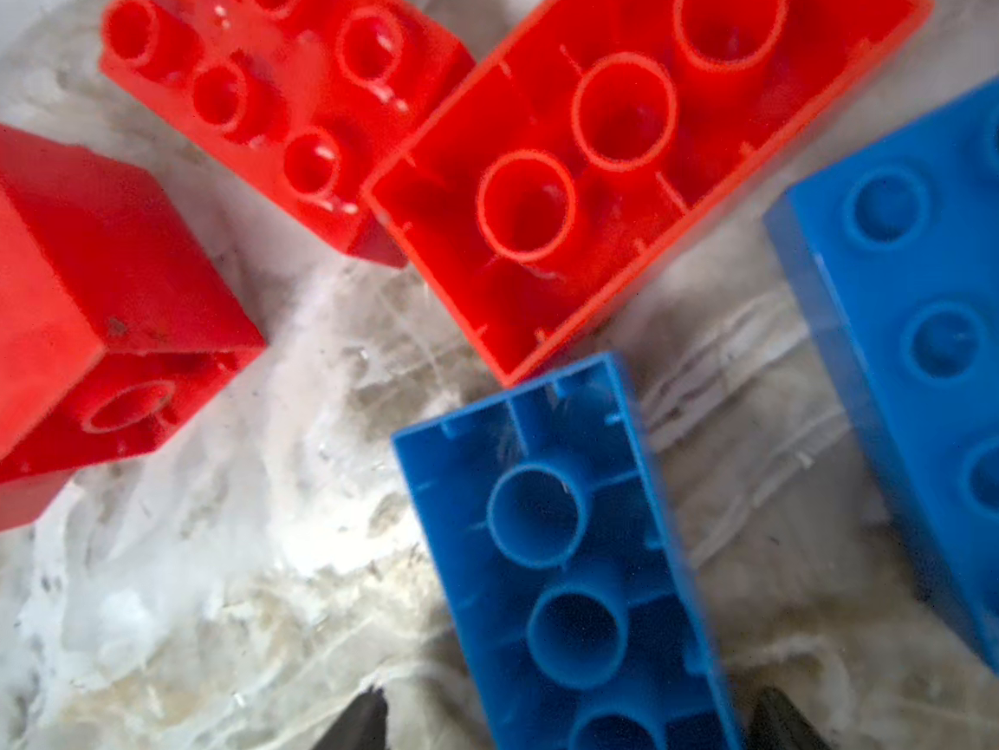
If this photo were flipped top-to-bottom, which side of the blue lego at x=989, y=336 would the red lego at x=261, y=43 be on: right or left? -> left
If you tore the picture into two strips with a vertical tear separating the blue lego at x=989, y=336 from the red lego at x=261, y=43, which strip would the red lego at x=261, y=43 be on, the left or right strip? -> left
